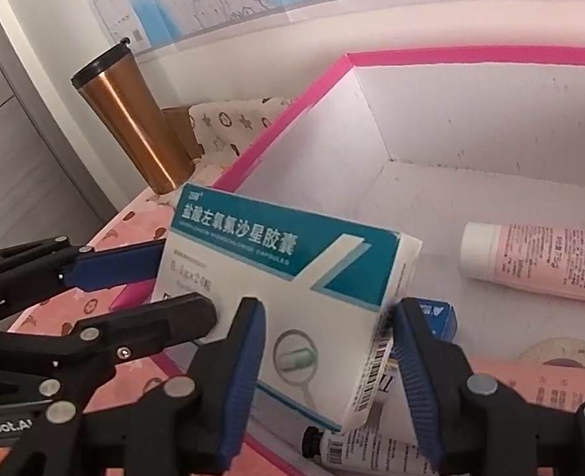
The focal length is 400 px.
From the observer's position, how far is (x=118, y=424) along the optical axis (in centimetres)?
7.3

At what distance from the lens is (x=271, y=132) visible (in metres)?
0.242

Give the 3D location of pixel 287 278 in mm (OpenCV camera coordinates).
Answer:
(-2, 14, 134)

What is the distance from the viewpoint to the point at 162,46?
1.713 feet

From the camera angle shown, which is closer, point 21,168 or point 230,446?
point 230,446

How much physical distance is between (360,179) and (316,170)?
5.4 cm

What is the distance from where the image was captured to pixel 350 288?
0.120 m

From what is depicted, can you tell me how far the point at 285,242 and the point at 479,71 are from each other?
17.7 cm

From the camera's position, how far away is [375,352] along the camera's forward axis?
11.6cm

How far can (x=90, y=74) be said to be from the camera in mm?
394

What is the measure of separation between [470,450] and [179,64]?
581 millimetres

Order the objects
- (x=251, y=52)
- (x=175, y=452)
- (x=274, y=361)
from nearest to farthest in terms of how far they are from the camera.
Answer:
(x=175, y=452), (x=274, y=361), (x=251, y=52)

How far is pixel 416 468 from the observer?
0.520ft

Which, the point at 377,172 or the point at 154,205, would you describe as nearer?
the point at 377,172

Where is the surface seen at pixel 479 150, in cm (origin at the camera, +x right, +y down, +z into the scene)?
(13.7, -6.3, 26.8)

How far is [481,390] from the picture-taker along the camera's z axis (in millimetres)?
73

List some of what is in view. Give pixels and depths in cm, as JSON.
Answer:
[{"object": "small barcoded tube", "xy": [375, 453], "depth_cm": 16.7}, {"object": "open pink storage box", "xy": [539, 62], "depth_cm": 18.6}, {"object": "pink tube", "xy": [578, 265], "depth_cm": 17.1}, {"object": "copper tumbler", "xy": [133, 124], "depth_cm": 44.6}, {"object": "tape roll", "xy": [559, 355], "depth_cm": 16.8}]

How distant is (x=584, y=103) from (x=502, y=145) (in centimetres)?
7.3
